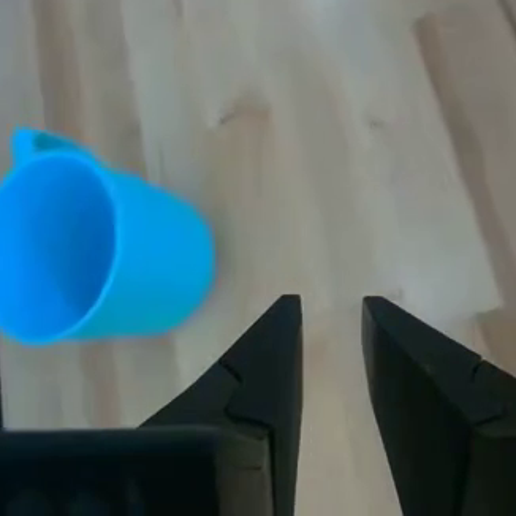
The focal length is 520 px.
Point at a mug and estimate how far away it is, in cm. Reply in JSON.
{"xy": [92, 257], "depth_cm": 29.2}
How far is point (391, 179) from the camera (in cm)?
26.3
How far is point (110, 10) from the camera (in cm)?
35.7
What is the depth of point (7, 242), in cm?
24.7
